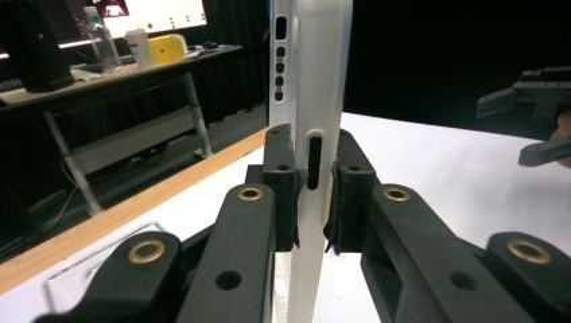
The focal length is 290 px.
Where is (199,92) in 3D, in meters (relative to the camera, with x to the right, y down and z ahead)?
(-0.713, -0.581, 2.433)

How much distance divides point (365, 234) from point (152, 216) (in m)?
0.41

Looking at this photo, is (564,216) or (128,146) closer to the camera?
(564,216)

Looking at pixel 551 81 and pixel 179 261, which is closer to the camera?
pixel 179 261

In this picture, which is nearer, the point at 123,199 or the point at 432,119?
the point at 432,119

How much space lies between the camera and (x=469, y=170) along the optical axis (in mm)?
444

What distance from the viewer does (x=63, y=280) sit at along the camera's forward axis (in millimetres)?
341

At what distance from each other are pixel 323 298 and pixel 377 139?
36.5cm

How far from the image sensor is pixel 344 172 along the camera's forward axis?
0.263 feet

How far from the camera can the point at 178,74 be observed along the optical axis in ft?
4.01

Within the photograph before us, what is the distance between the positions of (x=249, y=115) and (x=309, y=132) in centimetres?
270.4

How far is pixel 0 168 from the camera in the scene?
1.39m

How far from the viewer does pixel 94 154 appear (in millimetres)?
1609

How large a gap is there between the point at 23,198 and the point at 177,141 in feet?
3.42

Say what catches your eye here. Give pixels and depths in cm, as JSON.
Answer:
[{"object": "tray", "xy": [73, 283], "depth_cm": 33.7}, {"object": "upright case", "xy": [310, 81], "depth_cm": 7.5}]

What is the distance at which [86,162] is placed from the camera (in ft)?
5.19

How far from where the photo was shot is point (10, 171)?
140.9 cm

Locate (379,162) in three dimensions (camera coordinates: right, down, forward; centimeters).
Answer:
(15.8, 0.1, 49.4)
